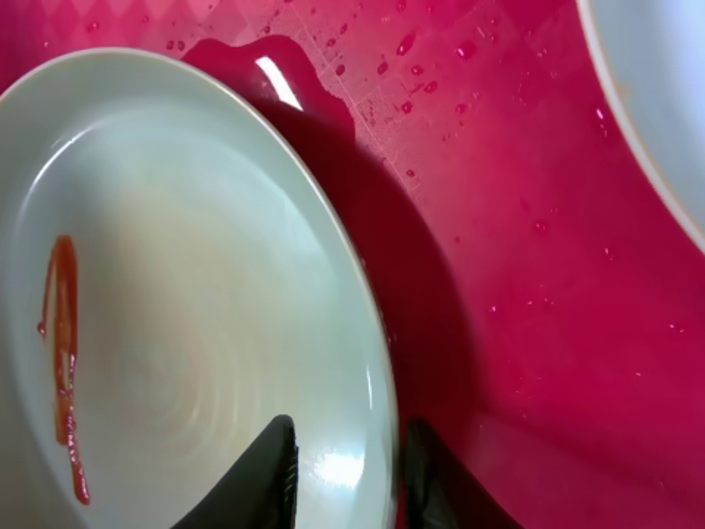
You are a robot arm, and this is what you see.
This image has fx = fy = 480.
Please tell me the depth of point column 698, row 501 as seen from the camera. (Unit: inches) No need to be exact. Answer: 4 inches.
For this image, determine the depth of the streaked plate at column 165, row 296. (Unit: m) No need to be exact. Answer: Depth: 0.14 meters.
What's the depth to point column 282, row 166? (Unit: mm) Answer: That's 117 millimeters.
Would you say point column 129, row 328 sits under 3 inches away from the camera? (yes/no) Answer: No
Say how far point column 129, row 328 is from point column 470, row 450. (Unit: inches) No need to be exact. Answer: Estimated: 4 inches.
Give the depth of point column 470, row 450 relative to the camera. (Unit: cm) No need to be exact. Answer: I'd say 11 centimeters.
